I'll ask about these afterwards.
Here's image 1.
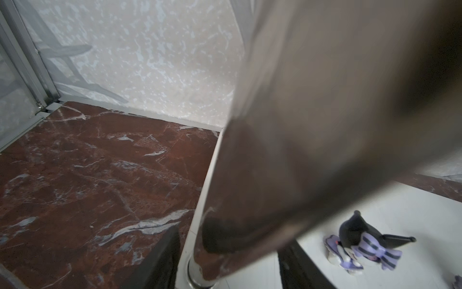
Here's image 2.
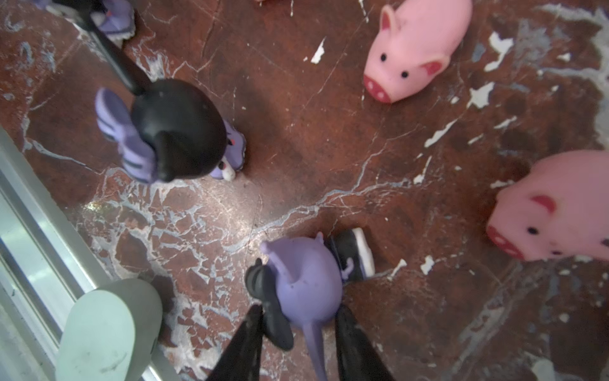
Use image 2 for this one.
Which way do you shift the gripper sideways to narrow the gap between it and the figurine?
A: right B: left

A: right

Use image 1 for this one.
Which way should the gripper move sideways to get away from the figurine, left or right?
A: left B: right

A: left

